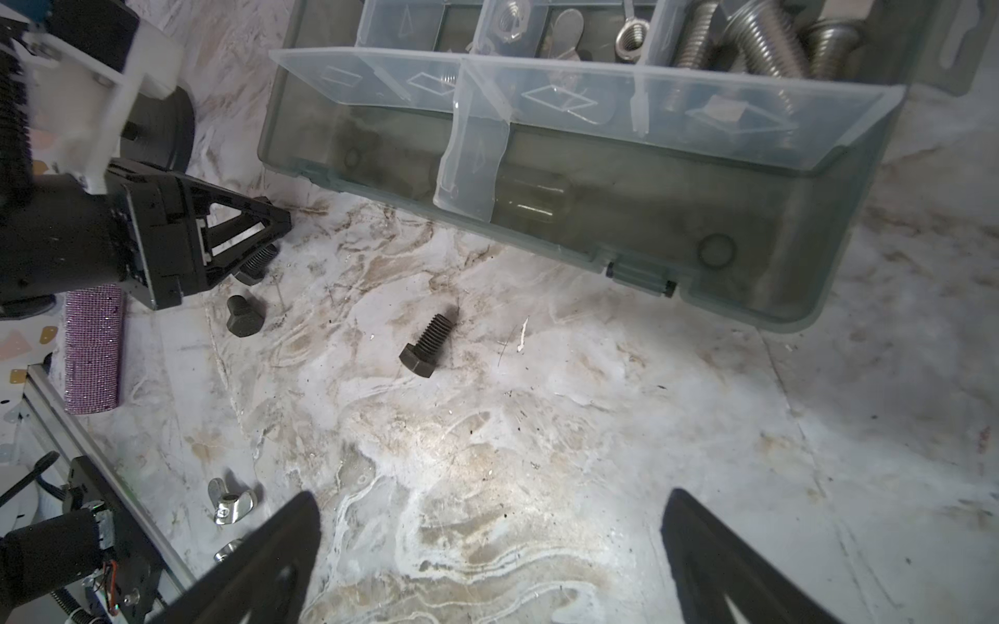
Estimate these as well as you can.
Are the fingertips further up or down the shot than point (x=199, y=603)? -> Up.
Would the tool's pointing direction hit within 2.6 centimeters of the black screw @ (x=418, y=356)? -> No.
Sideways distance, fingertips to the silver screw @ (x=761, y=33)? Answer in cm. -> right 9.9
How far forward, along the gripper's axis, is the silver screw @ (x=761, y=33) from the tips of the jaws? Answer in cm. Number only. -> 9.7
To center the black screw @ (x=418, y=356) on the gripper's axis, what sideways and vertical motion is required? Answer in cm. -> left 4.4 and down 2.6
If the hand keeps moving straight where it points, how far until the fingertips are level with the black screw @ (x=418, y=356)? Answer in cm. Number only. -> 10.8
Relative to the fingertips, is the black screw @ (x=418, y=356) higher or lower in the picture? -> Higher.
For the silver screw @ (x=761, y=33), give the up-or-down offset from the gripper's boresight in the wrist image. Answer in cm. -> up 11.6
